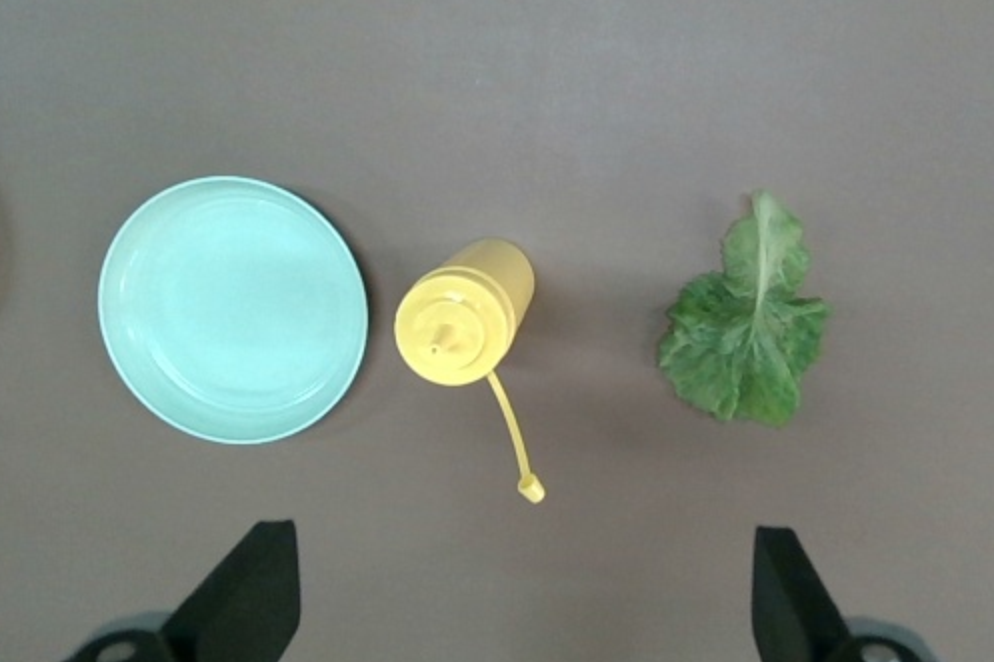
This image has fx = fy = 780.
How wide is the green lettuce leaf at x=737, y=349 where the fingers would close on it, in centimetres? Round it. Roughly 10 centimetres.
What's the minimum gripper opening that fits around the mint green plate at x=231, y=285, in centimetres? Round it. Roughly 20 centimetres.
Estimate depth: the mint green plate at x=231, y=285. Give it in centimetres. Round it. Roughly 57 centimetres.
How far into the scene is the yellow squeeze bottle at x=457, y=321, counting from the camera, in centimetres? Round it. Roughly 41 centimetres.
